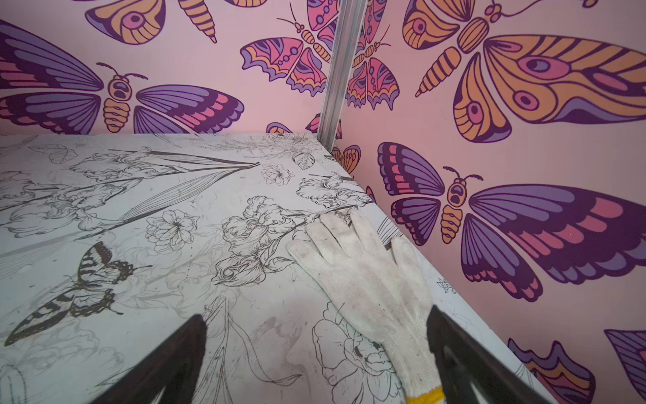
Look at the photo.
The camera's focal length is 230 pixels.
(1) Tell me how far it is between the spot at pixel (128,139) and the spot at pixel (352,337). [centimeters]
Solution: 44.7 cm
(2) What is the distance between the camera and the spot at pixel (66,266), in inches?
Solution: 8.3 in
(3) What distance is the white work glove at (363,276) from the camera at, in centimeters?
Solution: 26.1 cm
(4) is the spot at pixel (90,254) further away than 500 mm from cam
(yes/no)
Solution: no
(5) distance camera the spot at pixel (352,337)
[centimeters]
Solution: 21.2 cm
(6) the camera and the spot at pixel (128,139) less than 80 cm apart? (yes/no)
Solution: yes
